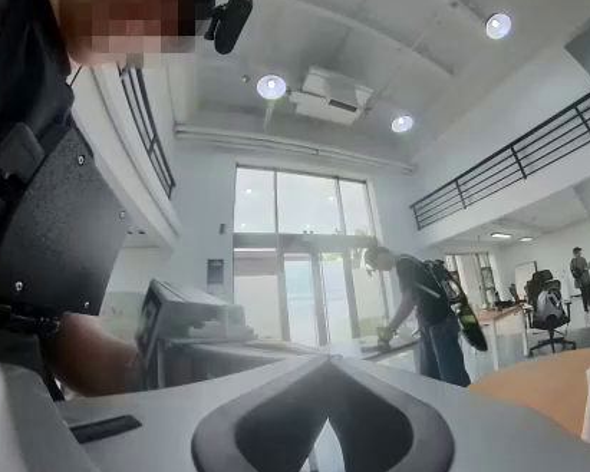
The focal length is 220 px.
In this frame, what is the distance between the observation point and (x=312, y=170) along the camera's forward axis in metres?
7.02

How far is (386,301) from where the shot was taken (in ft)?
21.14

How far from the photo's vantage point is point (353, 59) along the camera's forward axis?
16.296ft

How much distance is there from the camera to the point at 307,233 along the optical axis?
6.49m

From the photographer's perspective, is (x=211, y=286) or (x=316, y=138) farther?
(x=316, y=138)

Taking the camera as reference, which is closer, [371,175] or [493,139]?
[493,139]

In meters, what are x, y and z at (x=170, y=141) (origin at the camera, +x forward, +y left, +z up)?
(5.115, 3.252, 2.419)

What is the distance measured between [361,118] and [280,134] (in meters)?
2.89

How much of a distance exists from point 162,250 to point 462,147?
8.92m

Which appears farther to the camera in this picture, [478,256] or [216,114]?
[478,256]

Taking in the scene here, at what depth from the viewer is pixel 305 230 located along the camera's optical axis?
648.9cm

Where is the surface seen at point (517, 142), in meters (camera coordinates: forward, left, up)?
(3.577, -5.539, 2.526)

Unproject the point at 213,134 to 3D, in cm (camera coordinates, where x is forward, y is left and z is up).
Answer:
(577.6, 234.8, 285.0)

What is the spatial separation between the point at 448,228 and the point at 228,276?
6.63m

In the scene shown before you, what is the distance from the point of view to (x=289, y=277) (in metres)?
5.95

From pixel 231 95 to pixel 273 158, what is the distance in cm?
228.7

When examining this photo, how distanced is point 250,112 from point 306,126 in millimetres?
1857

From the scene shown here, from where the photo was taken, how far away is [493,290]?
7.48m

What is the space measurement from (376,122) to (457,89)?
2974 mm

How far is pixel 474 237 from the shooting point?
600.3cm

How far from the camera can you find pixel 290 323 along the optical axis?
5.55 metres
